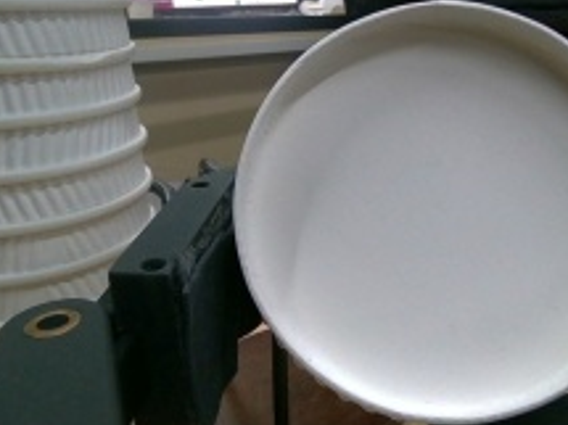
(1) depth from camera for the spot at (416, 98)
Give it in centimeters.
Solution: 8.4 cm
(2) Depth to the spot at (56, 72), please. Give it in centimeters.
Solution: 16.9 cm
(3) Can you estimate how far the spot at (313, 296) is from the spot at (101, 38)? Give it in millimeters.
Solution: 127 mm
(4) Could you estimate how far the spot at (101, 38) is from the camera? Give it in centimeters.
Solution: 17.8 cm
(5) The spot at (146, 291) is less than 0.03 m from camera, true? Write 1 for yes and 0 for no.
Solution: 0
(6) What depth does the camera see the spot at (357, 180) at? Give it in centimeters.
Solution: 8.4 cm
